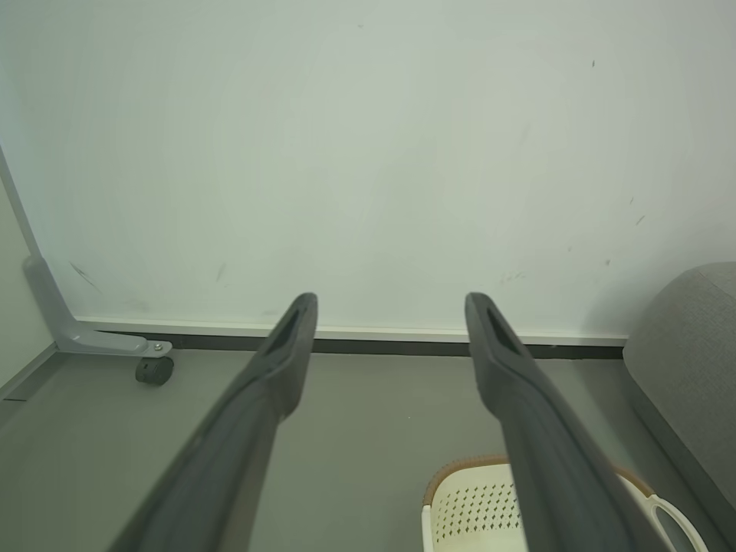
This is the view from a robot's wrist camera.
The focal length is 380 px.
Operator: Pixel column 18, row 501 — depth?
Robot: About 50.1 centimetres from the camera.
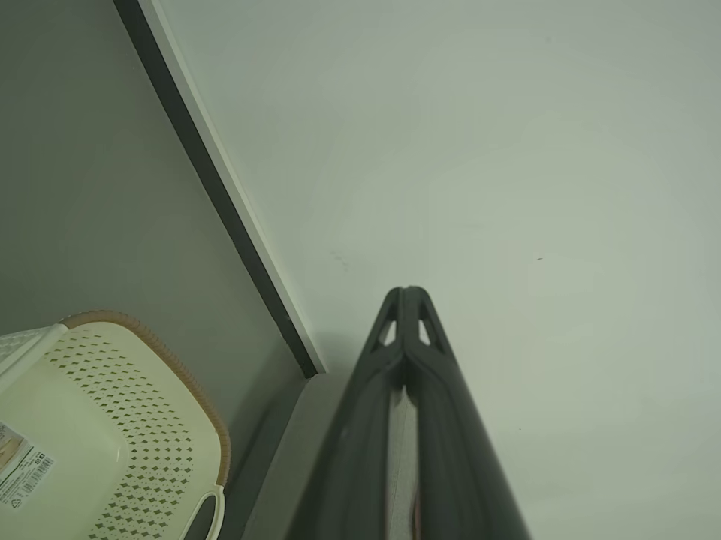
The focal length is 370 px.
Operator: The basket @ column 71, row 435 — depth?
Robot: About 44.3 centimetres from the camera.
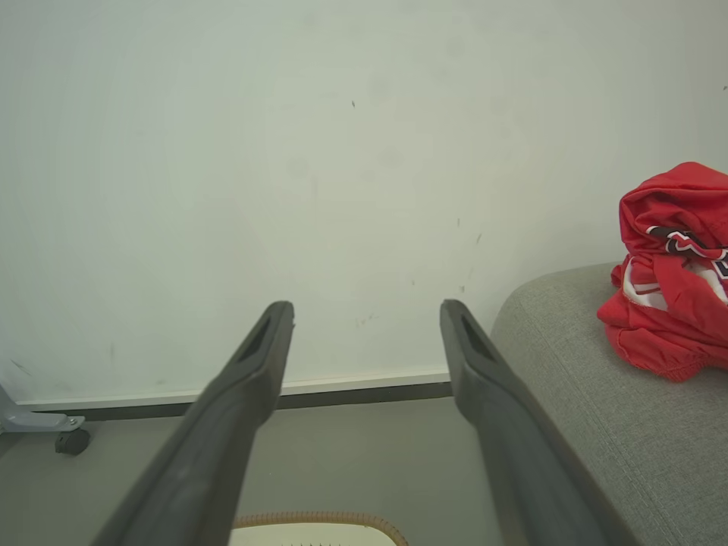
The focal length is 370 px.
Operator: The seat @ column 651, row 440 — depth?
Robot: About 24.3 centimetres from the camera.
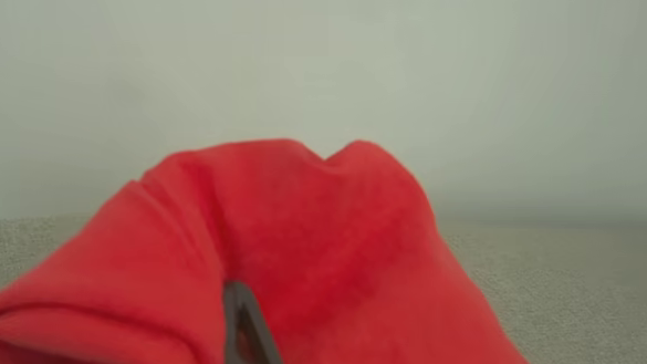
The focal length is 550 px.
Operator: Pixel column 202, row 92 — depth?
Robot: About 36.7 centimetres from the camera.
